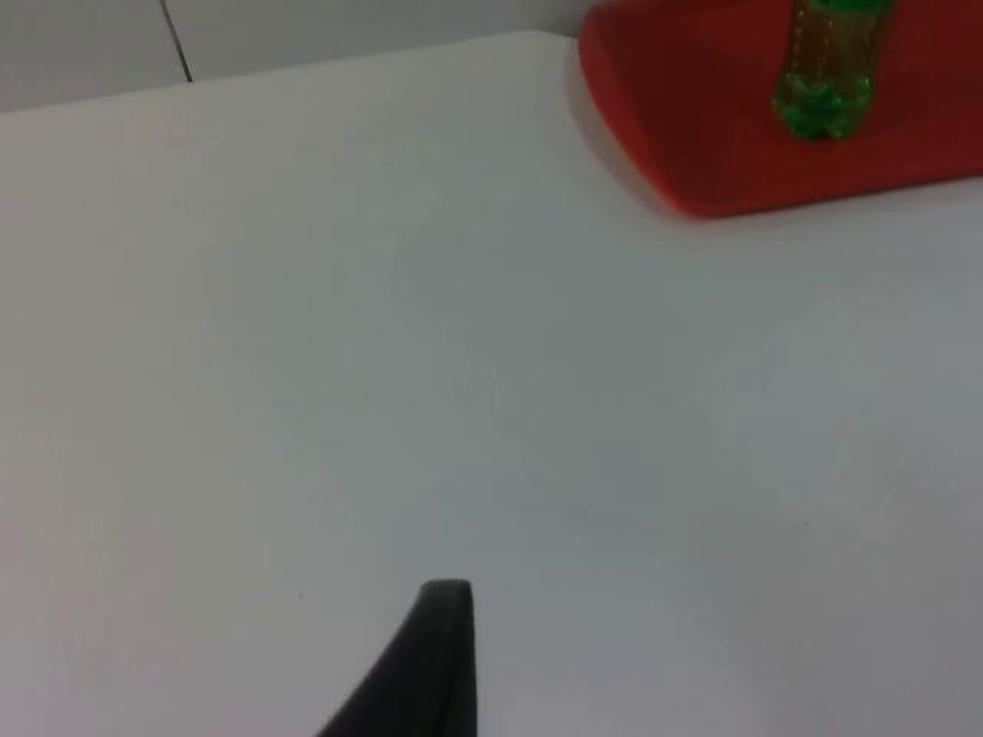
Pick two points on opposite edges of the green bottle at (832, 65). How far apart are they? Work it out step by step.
True size ≈ 5.7 cm
Opposite edges: (785, 56), (873, 74)
Size in the image = sqrt((873 - 785)^2 + (74 - 56)^2) = 90 px
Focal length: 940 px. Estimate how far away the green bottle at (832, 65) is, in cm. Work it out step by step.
Depth = focal length * true size / size in the image = 940 * 5.7 / 90 = 59.5 cm
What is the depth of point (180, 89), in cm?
72.2
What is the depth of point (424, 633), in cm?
10.0
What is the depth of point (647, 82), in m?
0.69
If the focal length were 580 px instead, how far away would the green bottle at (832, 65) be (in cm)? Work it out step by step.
Depth = focal length * true size / size in the image = 580 * 5.7 / 90 = 36.7 cm
